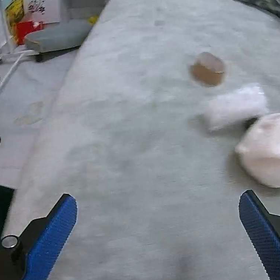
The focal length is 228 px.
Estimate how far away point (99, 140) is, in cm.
21.0
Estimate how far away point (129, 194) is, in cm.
17.0
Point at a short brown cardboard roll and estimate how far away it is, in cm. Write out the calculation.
Position in the image: (208, 69)
Edges: (193, 61), (224, 78)
Size in pixels = sqrt((224 - 193)^2 + (78 - 61)^2) = 35 px
Real size: about 4.7 cm
Depth = focal length * real size / size in pixels = 228 * 4.7 / 35 = 30.6 cm
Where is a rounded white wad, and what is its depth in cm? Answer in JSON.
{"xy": [276, 148], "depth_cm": 16.6}
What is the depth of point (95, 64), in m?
0.32
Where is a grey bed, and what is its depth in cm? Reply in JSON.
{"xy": [143, 162], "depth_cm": 19.3}
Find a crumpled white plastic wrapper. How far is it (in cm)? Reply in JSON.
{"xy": [236, 106], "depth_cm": 21.0}
